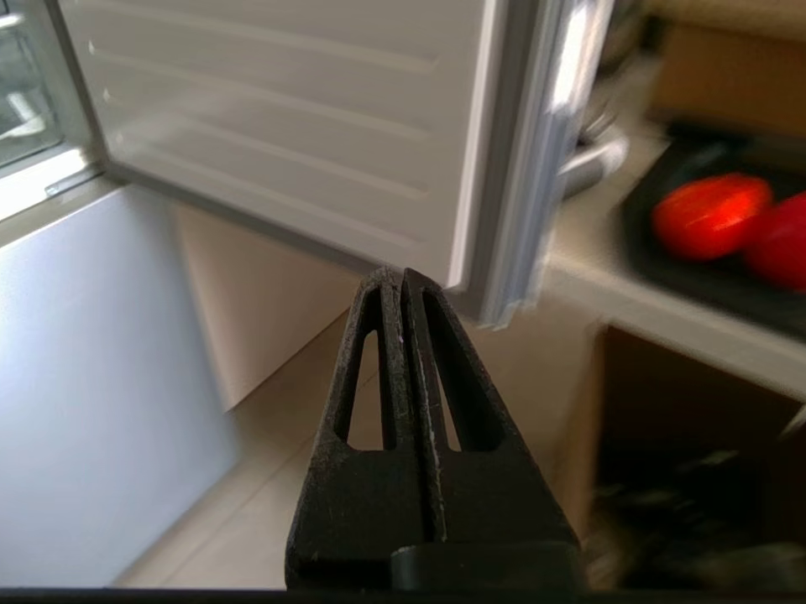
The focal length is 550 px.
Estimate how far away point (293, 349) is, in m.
1.484
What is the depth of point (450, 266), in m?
0.511
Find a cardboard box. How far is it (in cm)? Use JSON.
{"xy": [662, 408], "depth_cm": 115.9}
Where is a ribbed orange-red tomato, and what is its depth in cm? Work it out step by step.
Pixel: (703, 216)
Edges: (704, 179), (723, 255)
Size in pixels = √((723 − 704)² + (255 − 179)²) = 78 px
Real size ≈ 7.5 cm
Distance from the camera = focal length × real size ÷ size in pixels = 550 × 7.5 ÷ 78 = 52.9 cm
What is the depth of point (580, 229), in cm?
56.8
